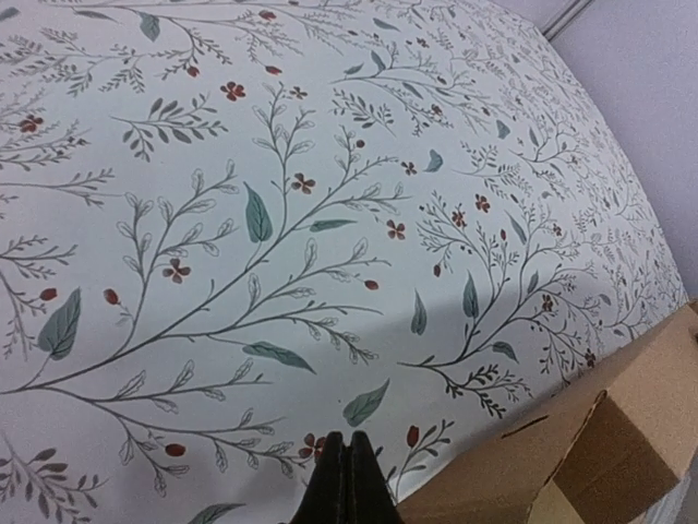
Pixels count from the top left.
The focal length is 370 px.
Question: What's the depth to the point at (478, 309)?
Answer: I'd say 23 centimetres.

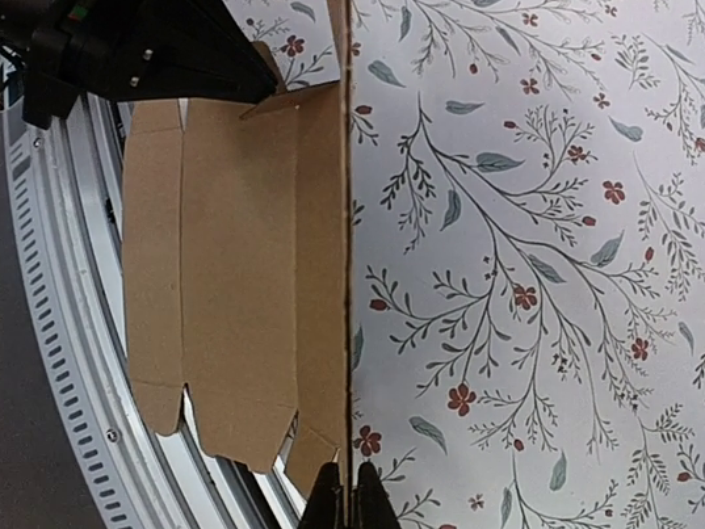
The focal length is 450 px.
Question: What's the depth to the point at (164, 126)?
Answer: I'd say 28 centimetres.

